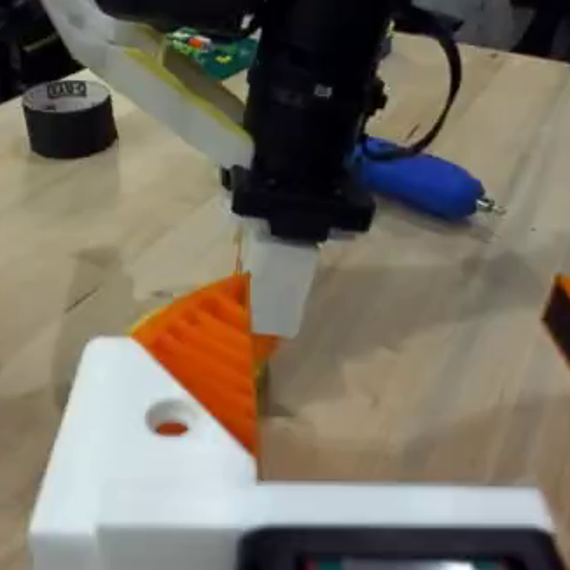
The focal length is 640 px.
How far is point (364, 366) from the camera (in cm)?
40.0
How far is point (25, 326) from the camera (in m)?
0.424
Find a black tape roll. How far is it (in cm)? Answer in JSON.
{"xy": [69, 105], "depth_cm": 61.3}
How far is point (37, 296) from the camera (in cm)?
44.8
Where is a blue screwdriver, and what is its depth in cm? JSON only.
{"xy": [429, 184], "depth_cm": 52.3}
